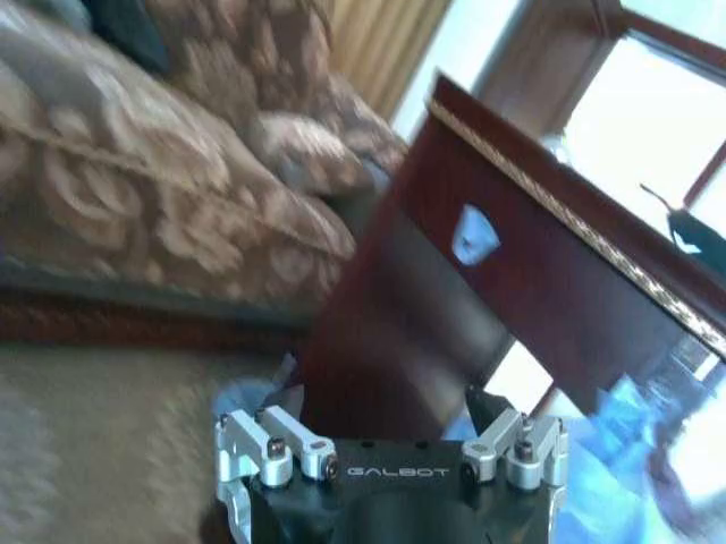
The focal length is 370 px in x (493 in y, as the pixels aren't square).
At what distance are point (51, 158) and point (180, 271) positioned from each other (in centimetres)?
25.0

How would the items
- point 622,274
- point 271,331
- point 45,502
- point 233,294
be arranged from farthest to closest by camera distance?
point 271,331
point 233,294
point 45,502
point 622,274

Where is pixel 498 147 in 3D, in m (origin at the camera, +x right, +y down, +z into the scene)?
(0.185, -0.135, 0.523)

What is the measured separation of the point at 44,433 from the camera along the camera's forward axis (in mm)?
703

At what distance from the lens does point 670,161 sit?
2.494m

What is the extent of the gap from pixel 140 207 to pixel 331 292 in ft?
1.188

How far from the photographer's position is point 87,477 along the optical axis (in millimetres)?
697

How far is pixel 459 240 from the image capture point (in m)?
0.546

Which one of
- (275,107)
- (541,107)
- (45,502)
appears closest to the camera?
(45,502)

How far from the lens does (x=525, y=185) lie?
0.493m

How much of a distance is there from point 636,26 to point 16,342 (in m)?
3.621

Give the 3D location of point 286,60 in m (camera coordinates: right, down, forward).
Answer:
(-0.319, -0.628, 1.438)

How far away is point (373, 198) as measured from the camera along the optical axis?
4.152 ft

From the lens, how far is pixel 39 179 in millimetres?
552

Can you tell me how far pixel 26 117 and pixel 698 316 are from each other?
34.02 inches

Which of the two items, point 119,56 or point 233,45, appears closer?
point 119,56

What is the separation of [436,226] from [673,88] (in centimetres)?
296.0

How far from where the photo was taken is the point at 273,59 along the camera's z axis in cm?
139.8

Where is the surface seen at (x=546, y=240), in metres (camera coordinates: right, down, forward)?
(0.229, -0.033, 0.473)

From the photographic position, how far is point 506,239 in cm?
50.5

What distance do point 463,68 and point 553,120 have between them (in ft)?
2.819

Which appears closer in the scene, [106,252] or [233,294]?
[106,252]

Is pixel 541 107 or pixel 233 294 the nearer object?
pixel 233 294
